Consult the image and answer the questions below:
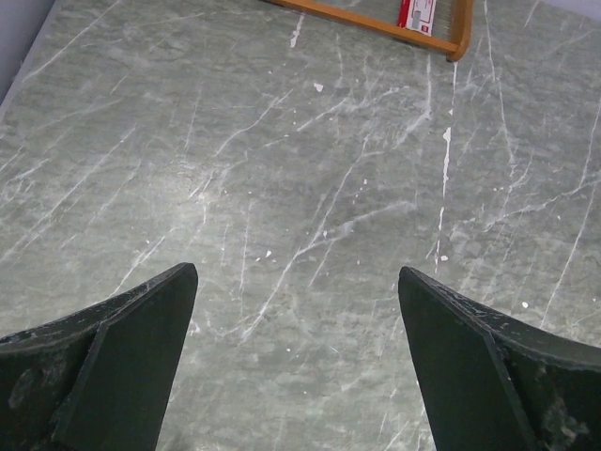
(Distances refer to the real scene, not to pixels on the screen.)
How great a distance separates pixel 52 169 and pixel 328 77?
33.5cm

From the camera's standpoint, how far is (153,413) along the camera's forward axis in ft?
0.363

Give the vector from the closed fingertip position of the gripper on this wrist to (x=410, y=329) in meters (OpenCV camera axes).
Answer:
(0.039, 0.018, -0.018)

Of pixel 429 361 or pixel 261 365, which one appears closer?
pixel 429 361

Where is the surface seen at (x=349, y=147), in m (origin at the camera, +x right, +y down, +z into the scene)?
(0.061, -0.098, 0.446)

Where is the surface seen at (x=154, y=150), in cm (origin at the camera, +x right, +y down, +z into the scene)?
(-16.0, -8.6, 40.6)

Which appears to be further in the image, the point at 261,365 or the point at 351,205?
the point at 351,205

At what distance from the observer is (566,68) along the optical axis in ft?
1.771

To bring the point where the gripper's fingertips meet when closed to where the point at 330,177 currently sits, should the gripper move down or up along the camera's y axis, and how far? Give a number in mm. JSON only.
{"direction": "up", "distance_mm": 78}

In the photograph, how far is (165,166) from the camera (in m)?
0.403

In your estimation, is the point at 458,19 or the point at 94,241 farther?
the point at 458,19

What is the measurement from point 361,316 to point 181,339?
0.287m

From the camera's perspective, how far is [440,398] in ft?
0.334

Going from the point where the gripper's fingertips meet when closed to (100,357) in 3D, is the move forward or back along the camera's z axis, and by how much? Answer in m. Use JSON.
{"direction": "back", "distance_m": 0.067}

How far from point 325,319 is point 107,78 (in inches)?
14.45

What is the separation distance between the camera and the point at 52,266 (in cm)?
35.9

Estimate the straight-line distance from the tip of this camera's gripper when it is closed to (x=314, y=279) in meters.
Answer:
0.251

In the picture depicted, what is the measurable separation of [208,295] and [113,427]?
293mm

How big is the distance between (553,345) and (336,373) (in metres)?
0.331

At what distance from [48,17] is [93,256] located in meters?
0.293

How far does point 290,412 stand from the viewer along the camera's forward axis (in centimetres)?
36.0

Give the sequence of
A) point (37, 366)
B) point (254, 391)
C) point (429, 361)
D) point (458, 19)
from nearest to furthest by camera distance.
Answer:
point (37, 366) < point (429, 361) < point (254, 391) < point (458, 19)

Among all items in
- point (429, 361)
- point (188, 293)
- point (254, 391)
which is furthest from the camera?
point (254, 391)

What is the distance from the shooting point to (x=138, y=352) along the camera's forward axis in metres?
0.101

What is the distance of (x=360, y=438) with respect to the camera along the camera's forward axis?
0.365m

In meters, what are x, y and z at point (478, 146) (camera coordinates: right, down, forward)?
(0.234, -0.107, 0.477)

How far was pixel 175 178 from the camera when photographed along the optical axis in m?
0.401
